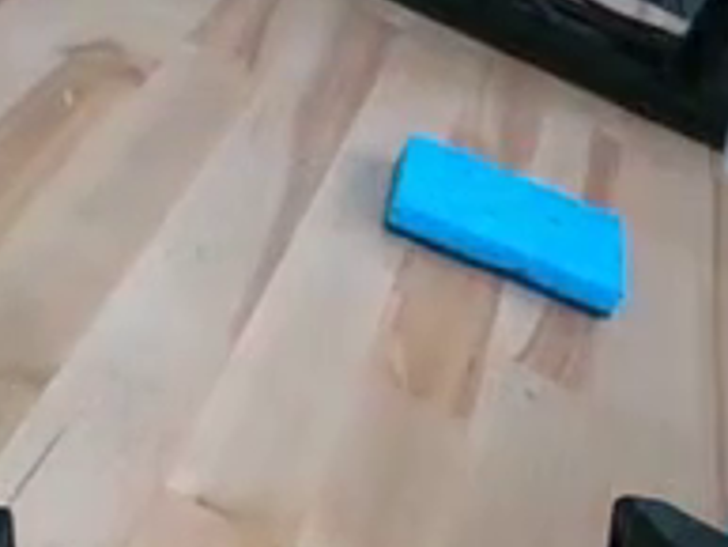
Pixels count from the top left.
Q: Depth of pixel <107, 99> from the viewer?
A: approximately 20.4 in
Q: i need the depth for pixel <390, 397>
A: approximately 17.1 in
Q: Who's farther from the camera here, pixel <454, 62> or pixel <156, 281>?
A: pixel <454, 62>
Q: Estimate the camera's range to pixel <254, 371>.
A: approximately 16.4 in
